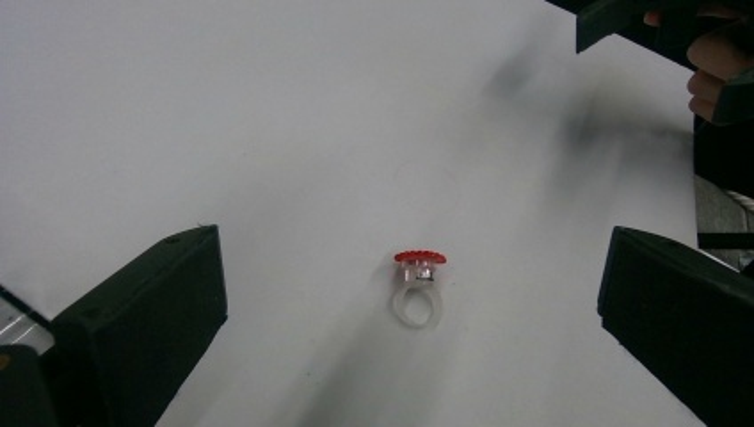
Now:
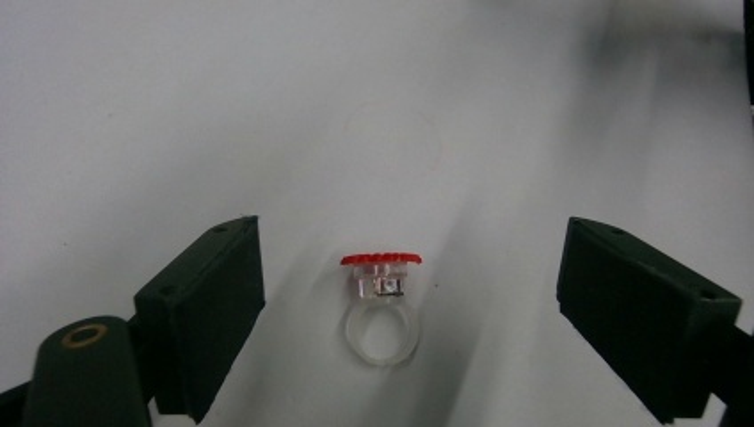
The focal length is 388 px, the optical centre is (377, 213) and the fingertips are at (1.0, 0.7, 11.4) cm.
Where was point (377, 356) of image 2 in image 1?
[415, 321]
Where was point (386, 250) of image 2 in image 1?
[425, 249]
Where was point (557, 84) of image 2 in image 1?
[545, 156]
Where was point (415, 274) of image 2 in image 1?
[441, 271]
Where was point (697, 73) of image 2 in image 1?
[654, 157]
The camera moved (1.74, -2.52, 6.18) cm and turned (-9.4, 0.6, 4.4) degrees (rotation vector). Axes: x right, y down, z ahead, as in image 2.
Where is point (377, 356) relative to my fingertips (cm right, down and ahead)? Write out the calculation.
Match in image 1: (415, 321)
Lens distortion: small
With the camera's turn undone = (415, 321) rotated by (9.4, -0.6, -4.4) degrees = (415, 252)
Disparity in y = 252 - 356 = -104 px
Pixels from centre = 252 - 213 = 39 px
Depth = (focal length × move down - pixels from centre × move ahead) / disparity = (388 × (-2.52) - 39 × 6.18) / (-104) = (-977.76 - 241.02) / (-104) = -1218.78 / (-104) = 11.7 cm
Right of the camera = (x - centre x) × depth / focal length = (377 - 377) × 11.7 / 388 = 0.0 cm
Down from the camera = (y - centre y) × depth / focal length = (356 - 213) × 11.7 / 388 = 4.3 cm
Offset = (right, down, depth) - fingertips = (0.0, 4.3, 11.7) - (1.0, 0.7, 11.4) = (-1.0, 3.6, 0.3) cm
Would the fingertips close on that exact spot? no
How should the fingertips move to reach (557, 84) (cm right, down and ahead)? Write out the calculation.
Match in image 1: (545, 156)
Lens distortion: small
With the camera's turn undone = (545, 156) rotated by (9.4, -0.6, -4.4) degrees = (540, 76)
Disparity in x = 540 - 557 = -17 px
Pixels from centre = 540 - 377 = 163 px
Depth = (focal length × move right - pixels from centre × move ahead) / disparity = (388 × 1.74 - 163 × 6.18) / (-17) = (675.12 - 1007.34) / (-17) = -332.22 / (-17) = 19.5 cm
Right of the camera = (x - centre x) × depth / focal length = (557 - 377) × 19.5 / 388 = 9.0 cm
Down from the camera = (y - centre y) × depth / focal length = (84 - 213) × 19.5 / 388 = -6.5 cm
Offset = (right, down, depth) - fingertips = (9.0, -6.5, 19.5) - (1.0, 0.7, 11.4) = (8.0, -7.2, 8.1) cm
Would the fingertips close on that exact spot? no
